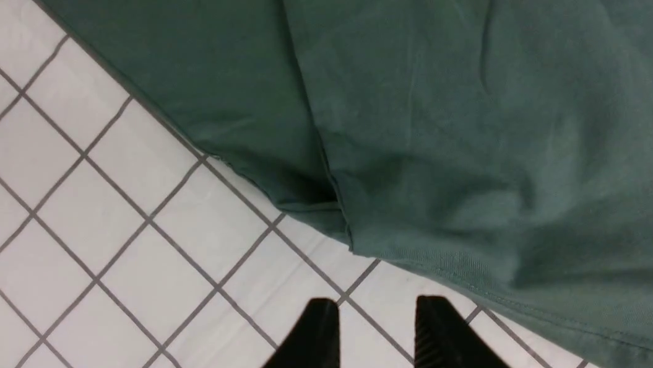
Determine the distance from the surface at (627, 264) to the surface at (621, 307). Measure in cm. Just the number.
1.9

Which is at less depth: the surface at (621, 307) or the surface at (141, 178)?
surface at (621, 307)

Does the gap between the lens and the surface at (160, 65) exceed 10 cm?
Yes

